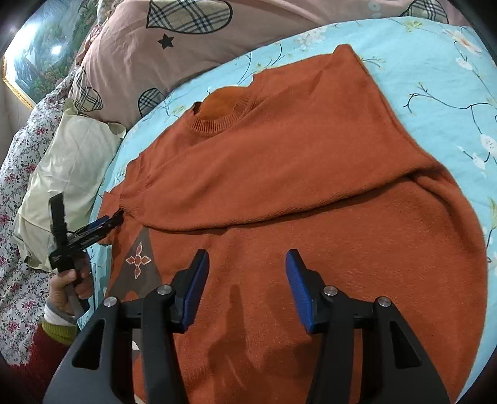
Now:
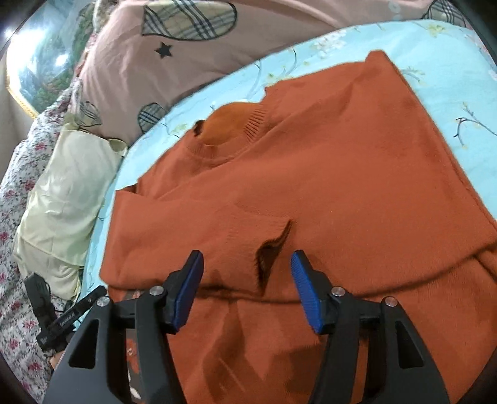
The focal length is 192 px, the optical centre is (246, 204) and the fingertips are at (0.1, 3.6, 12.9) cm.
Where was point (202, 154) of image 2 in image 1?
[200, 128]
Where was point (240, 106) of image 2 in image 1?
[232, 89]
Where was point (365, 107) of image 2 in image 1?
[329, 88]
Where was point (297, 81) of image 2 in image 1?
[278, 70]
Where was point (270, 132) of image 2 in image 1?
[255, 109]
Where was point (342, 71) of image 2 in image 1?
[315, 61]
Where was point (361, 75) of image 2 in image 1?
[329, 64]
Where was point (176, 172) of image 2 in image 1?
[176, 144]
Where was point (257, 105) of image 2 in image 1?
[246, 88]
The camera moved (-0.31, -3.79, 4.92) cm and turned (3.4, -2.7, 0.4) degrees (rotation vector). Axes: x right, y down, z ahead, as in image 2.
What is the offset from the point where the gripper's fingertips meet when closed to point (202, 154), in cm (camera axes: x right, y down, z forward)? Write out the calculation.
Match in image 1: (200, 128)
Lens distortion: too large to triangulate
Depth by eye ≈ 25.2 cm
Right of the camera ≈ -6.0 cm
Down from the camera ≈ -6.9 cm
Offset = (right, down, depth) − fingertips = (-6.0, -6.9, 25.2) − (0.1, 3.6, 12.9) = (-6.1, -10.5, 12.3) cm
Between the fingers? no
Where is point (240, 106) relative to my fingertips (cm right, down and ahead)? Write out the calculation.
Match in image 1: (232, 89)
Lens distortion: too large to triangulate
Depth by eye ≈ 22.6 cm
Right of the camera ≈ -0.8 cm
Down from the camera ≈ -12.8 cm
Offset = (right, down, depth) − fingertips = (-0.8, -12.8, 22.6) − (0.1, 3.6, 12.9) = (-0.9, -16.4, 9.7) cm
Between the fingers? no
